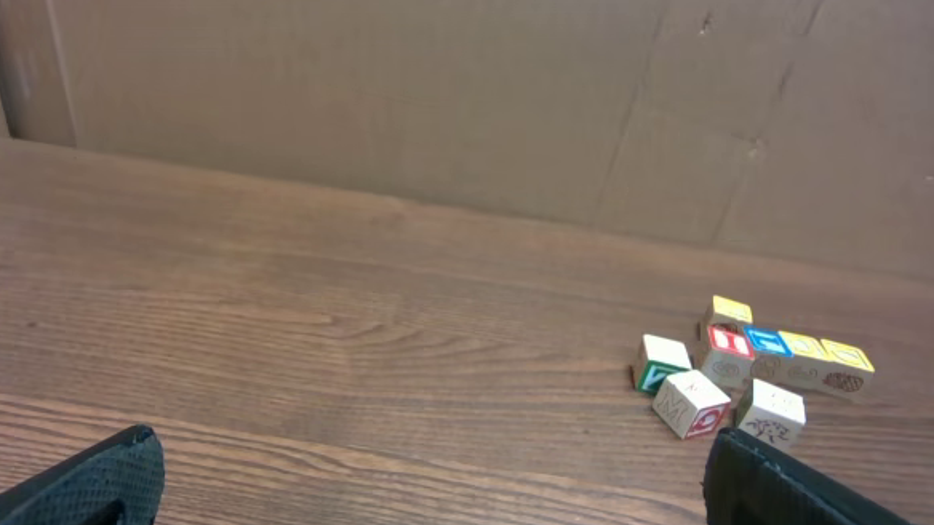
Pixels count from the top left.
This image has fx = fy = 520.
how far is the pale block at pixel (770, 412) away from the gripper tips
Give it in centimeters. Looks like 32.7 centimeters.
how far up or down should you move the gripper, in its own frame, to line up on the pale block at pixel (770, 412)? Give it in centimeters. Shift 15.3 centimeters down.
